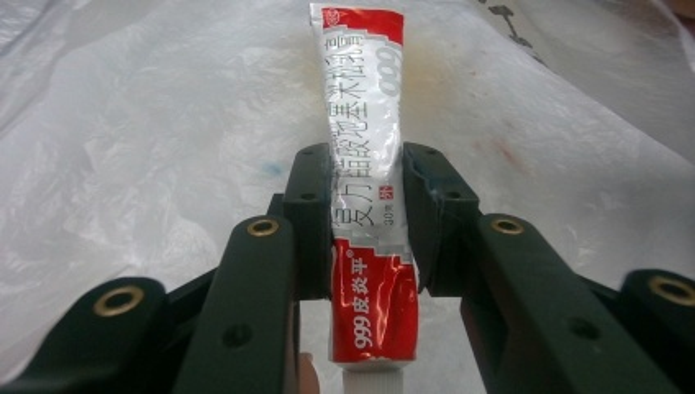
[request] Find the distance between the red-and-white ointment tube at (364, 156) and the camera. (in meters) Round it.
[reply] 0.09 m
[request] depth check: point (140, 365) beyond point (210, 45)? Reply YES or NO.
[reply] NO
[request] what is distance of point (230, 261) to the camera
(in meters) Round it.
[reply] 0.07 m
[request] What's the z-distance of point (594, 347) from the camera? (in meters) Round it.
[reply] 0.05 m
[request] How far back from the lens is point (346, 376)? (in meters) Round it.
[reply] 0.09 m
